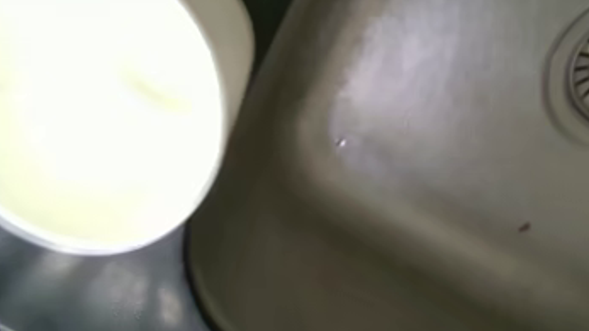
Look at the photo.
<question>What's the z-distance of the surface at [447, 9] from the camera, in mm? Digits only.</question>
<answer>193</answer>
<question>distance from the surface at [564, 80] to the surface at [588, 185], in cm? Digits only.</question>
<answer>4.3</answer>
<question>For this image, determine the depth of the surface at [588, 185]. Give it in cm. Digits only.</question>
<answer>21.4</answer>
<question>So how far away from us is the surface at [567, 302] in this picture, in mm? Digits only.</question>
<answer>234</answer>
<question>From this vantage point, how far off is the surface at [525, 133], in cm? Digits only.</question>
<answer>20.8</answer>
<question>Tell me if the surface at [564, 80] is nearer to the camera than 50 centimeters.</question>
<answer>Yes.</answer>
